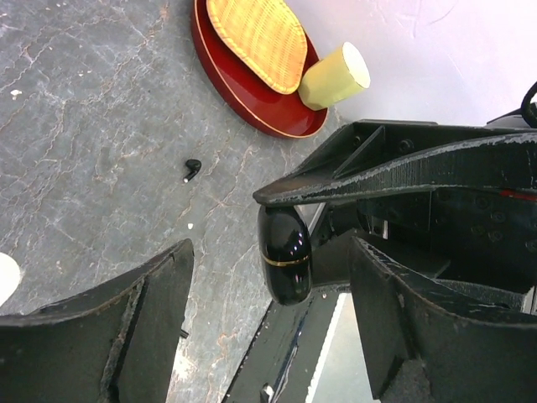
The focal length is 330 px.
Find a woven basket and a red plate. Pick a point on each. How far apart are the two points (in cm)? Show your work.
Woven basket: pixel (262, 31), depth ≈ 56.1 cm
Red plate: pixel (280, 115), depth ≈ 55.5 cm
Difference in the image plane ≈ 15.0 cm
Depth difference = 56.1 - 55.5 = 0.6 cm
Total distance = √(difference in the image plane² + depth difference²) = √(15.0² + 0.6²) = 15.0 cm
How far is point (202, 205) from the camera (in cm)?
40.0
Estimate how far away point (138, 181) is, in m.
0.35
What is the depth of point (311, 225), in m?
0.54
